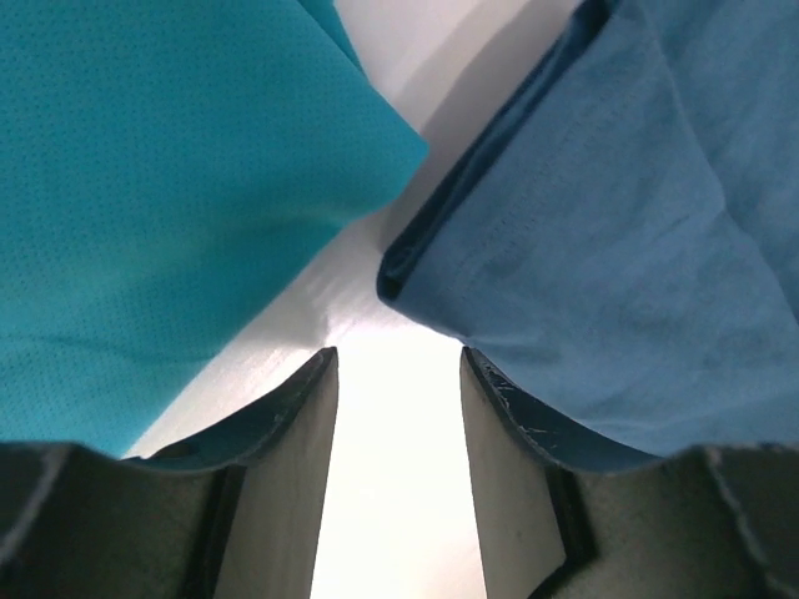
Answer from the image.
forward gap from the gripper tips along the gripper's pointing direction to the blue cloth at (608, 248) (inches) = 0.8
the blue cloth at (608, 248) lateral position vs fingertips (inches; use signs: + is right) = 2.4
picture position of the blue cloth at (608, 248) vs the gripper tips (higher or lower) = higher
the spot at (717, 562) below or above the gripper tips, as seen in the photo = below
